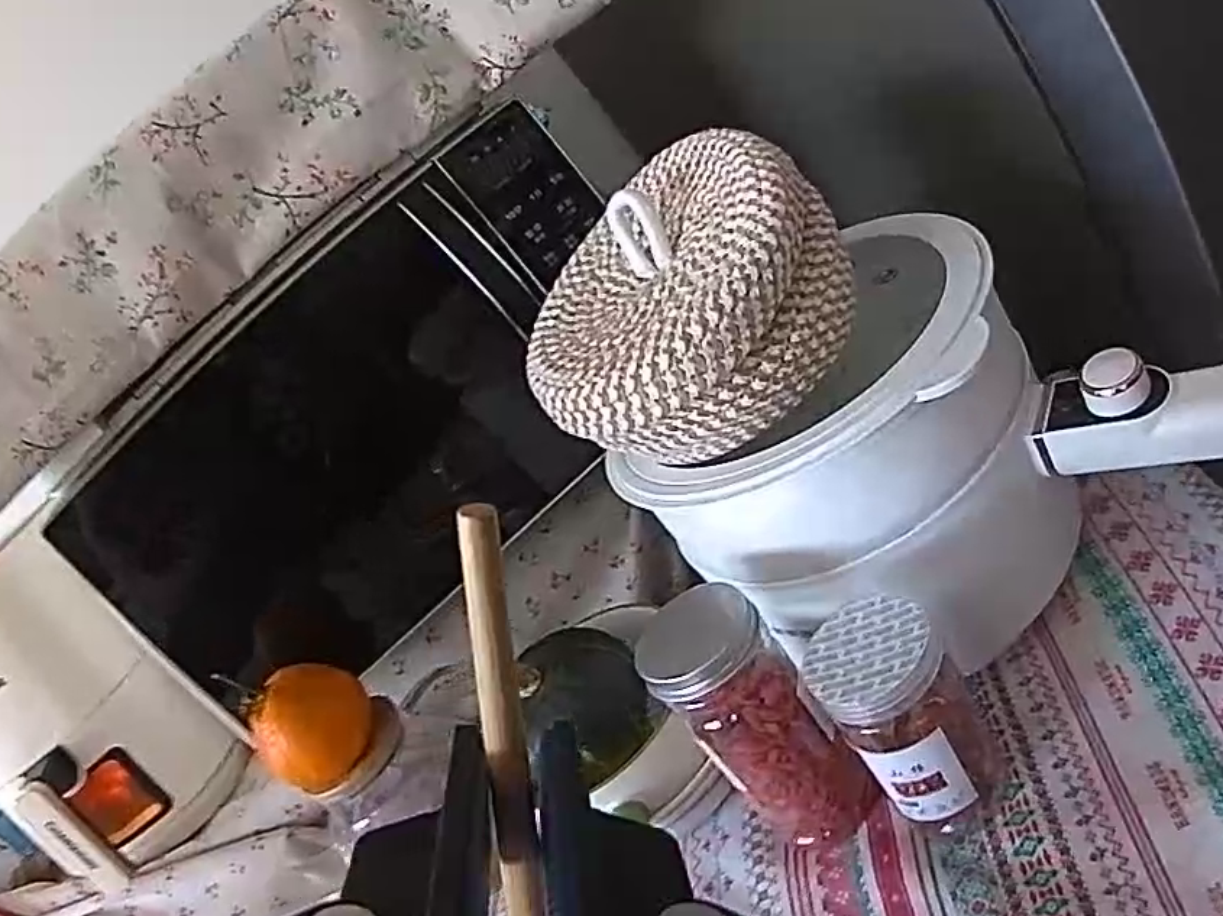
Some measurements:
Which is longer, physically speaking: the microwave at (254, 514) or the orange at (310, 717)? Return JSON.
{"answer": "microwave"}
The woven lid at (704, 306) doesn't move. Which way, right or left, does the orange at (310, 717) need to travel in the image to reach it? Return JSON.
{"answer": "right"}
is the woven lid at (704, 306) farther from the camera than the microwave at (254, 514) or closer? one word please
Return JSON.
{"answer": "closer"}
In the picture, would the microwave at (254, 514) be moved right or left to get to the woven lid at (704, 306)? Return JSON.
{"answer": "right"}
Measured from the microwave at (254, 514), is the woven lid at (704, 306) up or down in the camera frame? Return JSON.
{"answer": "up"}
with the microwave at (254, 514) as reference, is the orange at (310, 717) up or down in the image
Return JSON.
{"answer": "down"}
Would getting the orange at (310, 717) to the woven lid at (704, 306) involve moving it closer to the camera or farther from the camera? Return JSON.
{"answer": "closer"}
